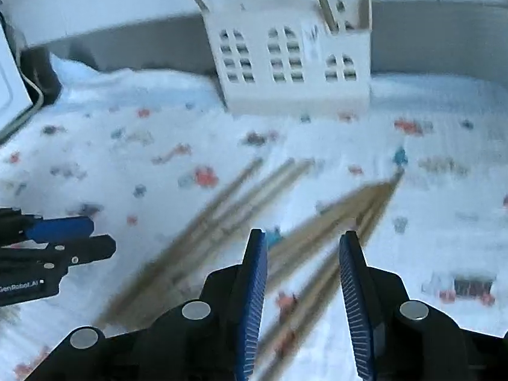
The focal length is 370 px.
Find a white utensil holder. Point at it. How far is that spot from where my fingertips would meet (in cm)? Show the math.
Where the fingertips would meet: pixel (301, 250), depth ≈ 12.9 cm
White utensil holder: pixel (278, 58), depth ≈ 41.7 cm
Ahead = object depth - fingertip depth = 41.7 - 12.9 = 28.8 cm
Right of the fingertips ≈ -2.4 cm
Down from the fingertips ≈ -13.9 cm
Distance = √(ahead² + right² + down²) = √(28.8² + (-2.4)² + (-13.9)²) = 32.1 cm
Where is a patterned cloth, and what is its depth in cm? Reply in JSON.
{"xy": [502, 226], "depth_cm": 27.9}
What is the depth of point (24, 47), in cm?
62.6
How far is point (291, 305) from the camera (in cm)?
25.3
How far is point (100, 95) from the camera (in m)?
0.584
